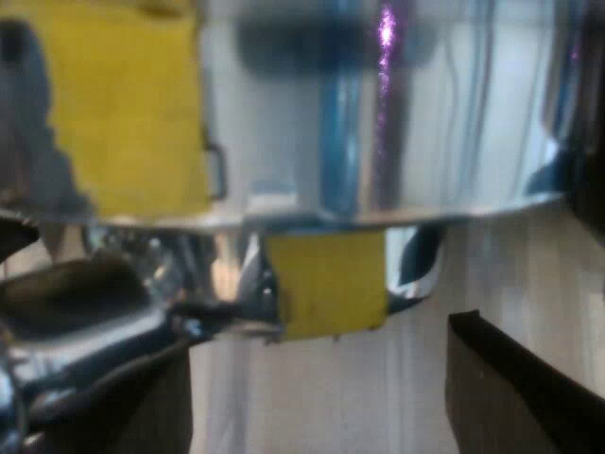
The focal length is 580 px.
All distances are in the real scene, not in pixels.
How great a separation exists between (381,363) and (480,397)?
2.40 inches

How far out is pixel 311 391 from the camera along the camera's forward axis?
164mm

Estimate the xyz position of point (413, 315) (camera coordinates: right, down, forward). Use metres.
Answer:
(0.029, 0.022, 0.162)

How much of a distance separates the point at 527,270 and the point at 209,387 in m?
0.10

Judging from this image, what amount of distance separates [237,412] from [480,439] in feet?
0.26

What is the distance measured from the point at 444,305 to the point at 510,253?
0.076 ft

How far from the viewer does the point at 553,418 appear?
0.08 metres

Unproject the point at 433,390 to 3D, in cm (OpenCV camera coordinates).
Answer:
(3.4, 4.3, 16.2)

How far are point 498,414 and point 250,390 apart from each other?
8.4 centimetres

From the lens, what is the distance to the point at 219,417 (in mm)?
166

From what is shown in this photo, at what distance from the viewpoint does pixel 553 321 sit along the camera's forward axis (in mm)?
164

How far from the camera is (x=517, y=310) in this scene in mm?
163

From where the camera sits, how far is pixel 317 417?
0.17m

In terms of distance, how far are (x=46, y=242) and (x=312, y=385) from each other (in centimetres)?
8.2

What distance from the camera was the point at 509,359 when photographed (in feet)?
0.32

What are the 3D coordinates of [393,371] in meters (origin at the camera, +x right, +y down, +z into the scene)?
(0.023, 0.038, 0.163)

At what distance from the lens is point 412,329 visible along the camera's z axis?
162 mm

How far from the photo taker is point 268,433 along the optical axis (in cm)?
16.6
